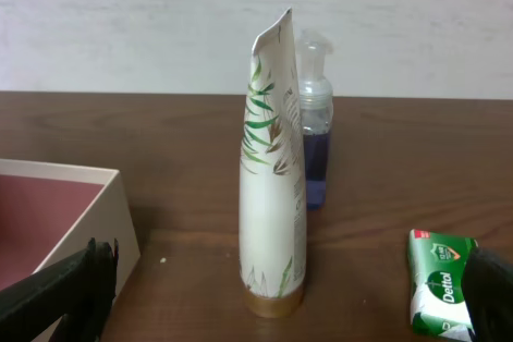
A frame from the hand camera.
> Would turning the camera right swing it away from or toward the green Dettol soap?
toward
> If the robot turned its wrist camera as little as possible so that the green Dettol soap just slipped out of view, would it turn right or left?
left
